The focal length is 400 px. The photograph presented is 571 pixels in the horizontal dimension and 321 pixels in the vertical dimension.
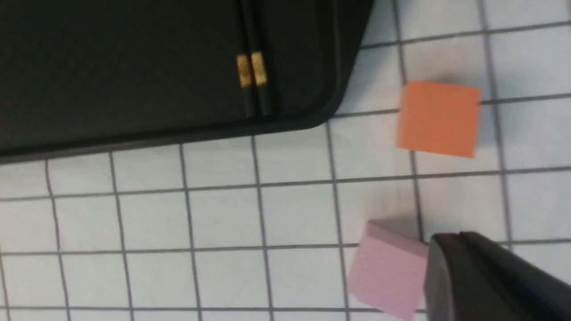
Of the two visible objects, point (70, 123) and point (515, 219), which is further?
point (70, 123)

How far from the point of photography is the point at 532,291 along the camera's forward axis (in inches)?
3.38

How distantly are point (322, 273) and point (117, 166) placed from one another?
0.158 metres

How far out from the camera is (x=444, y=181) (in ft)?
0.801

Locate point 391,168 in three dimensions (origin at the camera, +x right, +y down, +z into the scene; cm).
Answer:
(6.0, 0.0, 24.9)

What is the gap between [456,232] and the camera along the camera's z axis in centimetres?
24.6

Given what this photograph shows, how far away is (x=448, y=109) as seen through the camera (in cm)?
20.7

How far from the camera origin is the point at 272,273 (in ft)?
0.875

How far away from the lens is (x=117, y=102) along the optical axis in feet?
0.905

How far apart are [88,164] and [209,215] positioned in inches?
3.76

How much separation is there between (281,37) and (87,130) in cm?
14.7

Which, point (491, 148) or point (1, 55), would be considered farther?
point (1, 55)

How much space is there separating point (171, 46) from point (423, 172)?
0.182 meters

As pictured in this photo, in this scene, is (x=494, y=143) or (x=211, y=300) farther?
(x=211, y=300)

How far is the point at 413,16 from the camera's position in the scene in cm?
24.7

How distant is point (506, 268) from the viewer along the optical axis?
9.2 centimetres

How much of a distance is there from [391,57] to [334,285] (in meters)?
0.148

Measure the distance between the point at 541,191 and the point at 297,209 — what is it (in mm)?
144

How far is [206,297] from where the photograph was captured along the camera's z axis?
0.276m

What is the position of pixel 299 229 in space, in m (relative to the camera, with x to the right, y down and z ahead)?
(0.003, 0.040, 0.261)

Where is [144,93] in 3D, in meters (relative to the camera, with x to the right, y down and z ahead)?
(-0.101, -0.050, 0.273)
